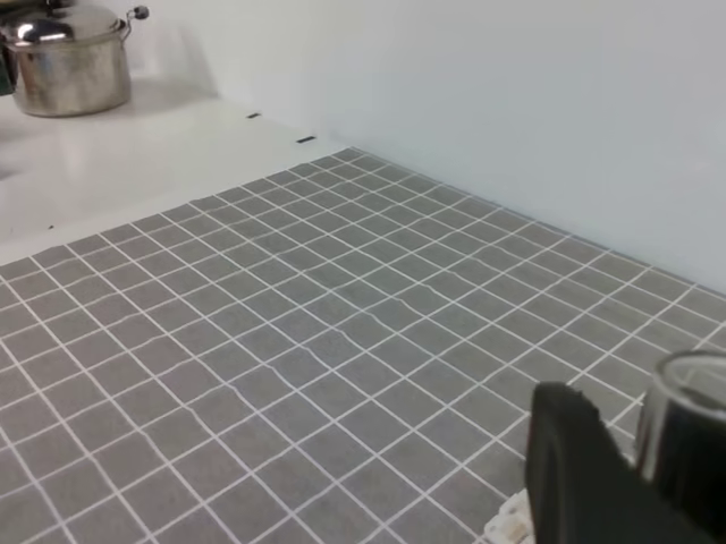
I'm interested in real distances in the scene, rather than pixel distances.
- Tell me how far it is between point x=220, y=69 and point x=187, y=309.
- Straight line: 71.1 centimeters.
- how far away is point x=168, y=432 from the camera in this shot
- Approximately 52.3 centimeters.
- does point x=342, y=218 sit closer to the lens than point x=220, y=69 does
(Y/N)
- Y
